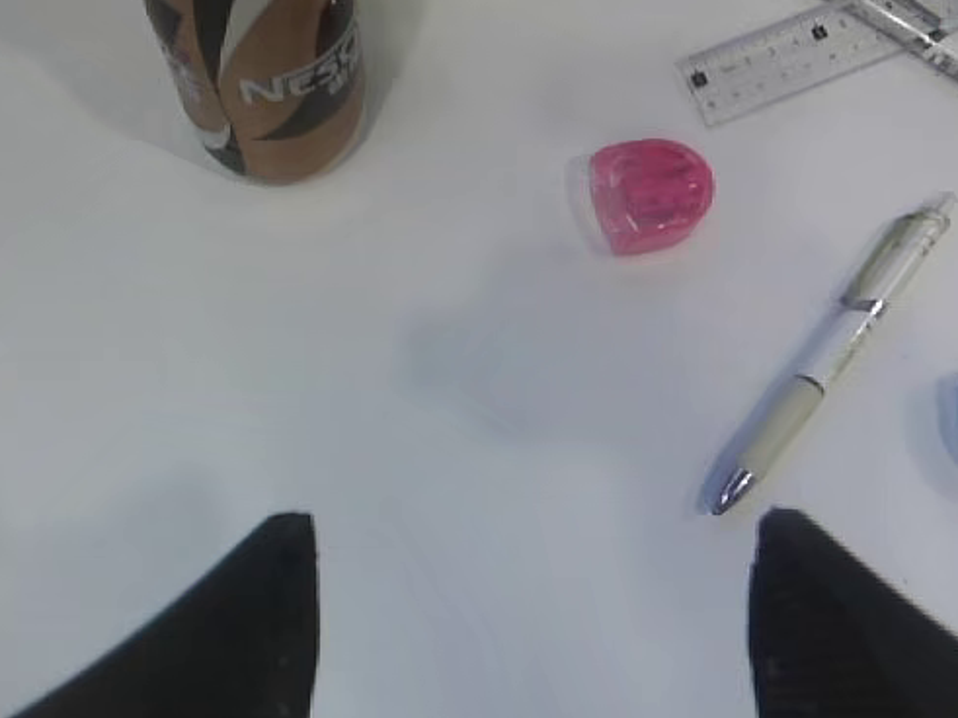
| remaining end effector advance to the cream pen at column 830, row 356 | 0.196 m |
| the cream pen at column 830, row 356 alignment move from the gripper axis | 0.100 m to the right; 0.051 m down |
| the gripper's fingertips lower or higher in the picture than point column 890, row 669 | higher |
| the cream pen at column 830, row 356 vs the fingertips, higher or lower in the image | higher |
